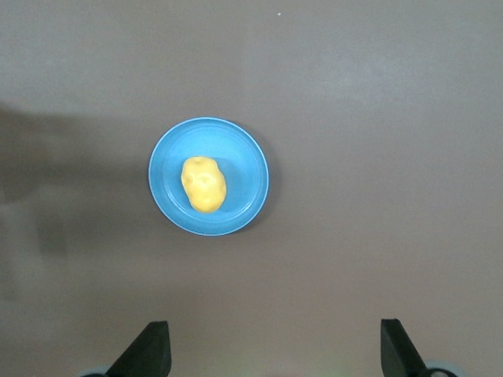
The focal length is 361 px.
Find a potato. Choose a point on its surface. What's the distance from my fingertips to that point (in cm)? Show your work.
Where the fingertips would meet: pixel (275, 326), depth ≈ 16.4 cm
Potato: pixel (202, 182), depth ≈ 55.5 cm
Forward = object depth − fingertip depth = 55.5 − 16.4 = 39.1 cm
Right of the fingertips ≈ -13.8 cm
Down from the fingertips ≈ -8.0 cm
Distance = √(forward² + right² + down²) = √(39.1² + (-13.8)² + (-8.0)²) = 42.2 cm
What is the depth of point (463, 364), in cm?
69.5
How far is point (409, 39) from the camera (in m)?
0.569
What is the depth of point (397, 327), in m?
0.138
